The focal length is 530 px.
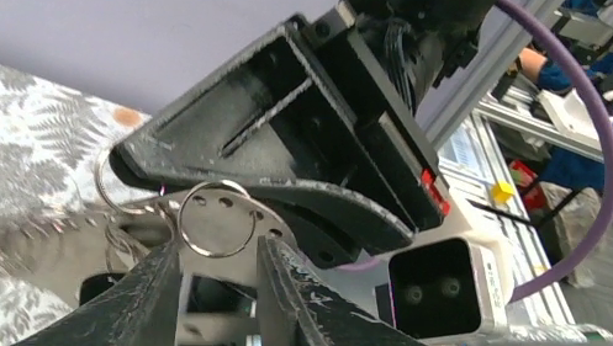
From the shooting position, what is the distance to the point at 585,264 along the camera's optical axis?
2455 millimetres

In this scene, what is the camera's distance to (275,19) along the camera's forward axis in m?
0.711

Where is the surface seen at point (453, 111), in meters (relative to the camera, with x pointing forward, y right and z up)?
(0.771, 0.197, 0.085)

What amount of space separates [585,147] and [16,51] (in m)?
1.201

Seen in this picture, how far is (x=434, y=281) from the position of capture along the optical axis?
243mm

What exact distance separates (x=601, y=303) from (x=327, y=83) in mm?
2657

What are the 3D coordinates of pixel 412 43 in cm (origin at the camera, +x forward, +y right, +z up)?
(26.7, 4.9, 6.2)

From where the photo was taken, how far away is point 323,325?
0.085 metres

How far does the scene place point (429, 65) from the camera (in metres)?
0.279

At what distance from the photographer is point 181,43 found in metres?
0.725

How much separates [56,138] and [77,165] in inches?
2.12

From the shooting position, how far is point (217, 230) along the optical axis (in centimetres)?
15.5

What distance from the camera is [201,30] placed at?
71.5 centimetres

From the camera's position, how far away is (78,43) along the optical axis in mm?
716

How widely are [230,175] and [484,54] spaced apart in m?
0.628

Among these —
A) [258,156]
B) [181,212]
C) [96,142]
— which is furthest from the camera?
[96,142]

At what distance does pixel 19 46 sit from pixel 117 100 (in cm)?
15.9

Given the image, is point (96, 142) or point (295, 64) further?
point (96, 142)

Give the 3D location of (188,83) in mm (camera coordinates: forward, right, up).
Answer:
(768, -176, 133)

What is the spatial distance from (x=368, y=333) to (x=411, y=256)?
177 mm

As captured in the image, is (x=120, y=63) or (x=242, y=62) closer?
(x=242, y=62)

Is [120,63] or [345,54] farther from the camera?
[120,63]

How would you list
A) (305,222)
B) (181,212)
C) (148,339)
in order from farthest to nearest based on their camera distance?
(305,222), (181,212), (148,339)
